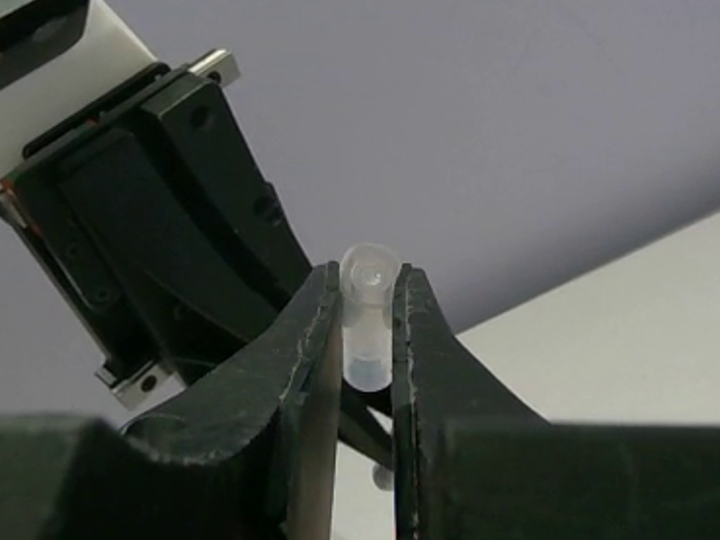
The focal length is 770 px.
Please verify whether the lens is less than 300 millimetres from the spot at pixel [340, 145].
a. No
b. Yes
a

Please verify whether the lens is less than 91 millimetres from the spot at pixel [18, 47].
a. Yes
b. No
b

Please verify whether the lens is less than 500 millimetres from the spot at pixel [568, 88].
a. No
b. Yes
a

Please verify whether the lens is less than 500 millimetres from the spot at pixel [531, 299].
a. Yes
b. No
b

